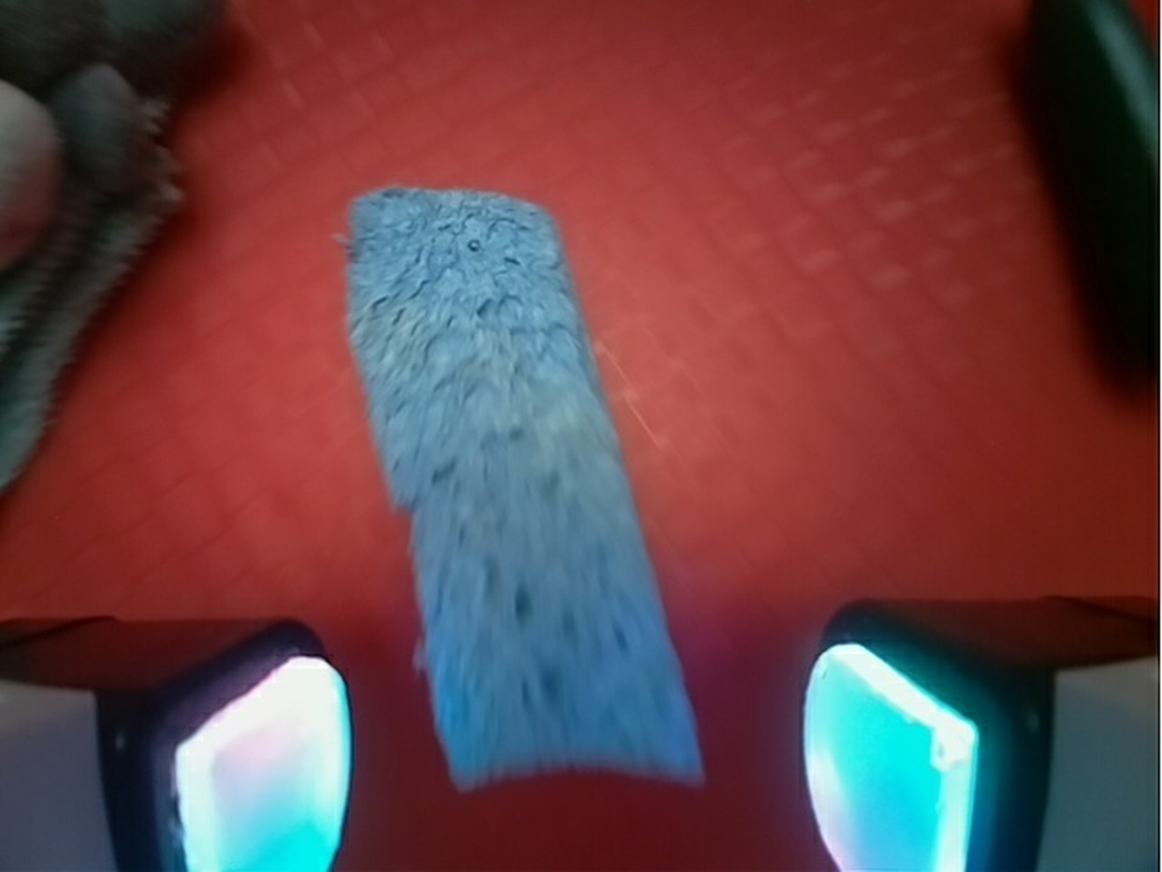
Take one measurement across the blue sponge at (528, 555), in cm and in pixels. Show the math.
True span ≈ 6.7 cm
Edges: (447, 191), (575, 766)
Apparent span = sqrt((575 - 447)^2 + (766 - 191)^2) = 589 px
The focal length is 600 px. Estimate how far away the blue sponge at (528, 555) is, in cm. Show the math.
Depth = focal length * true span / apparent span = 600 * 6.7 / 589 = 6.8 cm
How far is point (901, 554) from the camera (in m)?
0.085
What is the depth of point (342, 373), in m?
0.086
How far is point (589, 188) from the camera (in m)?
0.090
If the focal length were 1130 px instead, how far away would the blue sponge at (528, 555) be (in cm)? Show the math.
Depth = focal length * true span / apparent span = 1130 * 6.7 / 589 = 12.9 cm
